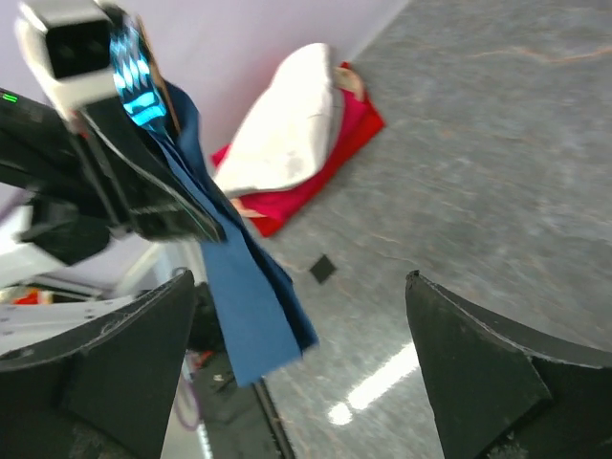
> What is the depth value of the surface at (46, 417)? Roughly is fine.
around 6 cm
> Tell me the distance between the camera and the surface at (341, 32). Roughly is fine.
around 71 cm
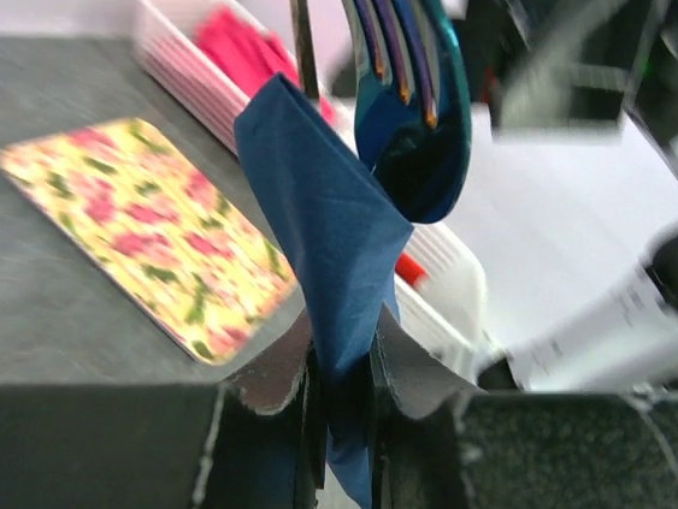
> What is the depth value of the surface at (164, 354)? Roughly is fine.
around 46 cm
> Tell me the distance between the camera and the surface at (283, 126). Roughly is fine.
around 8 cm
